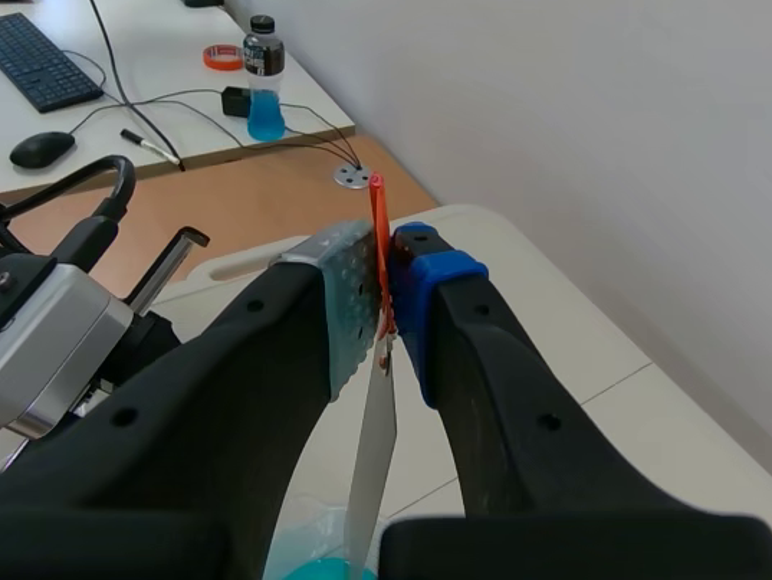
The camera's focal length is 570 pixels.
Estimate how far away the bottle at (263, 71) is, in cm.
101.6
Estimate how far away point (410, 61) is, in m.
0.964
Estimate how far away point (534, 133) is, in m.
0.778
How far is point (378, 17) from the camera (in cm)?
100.6
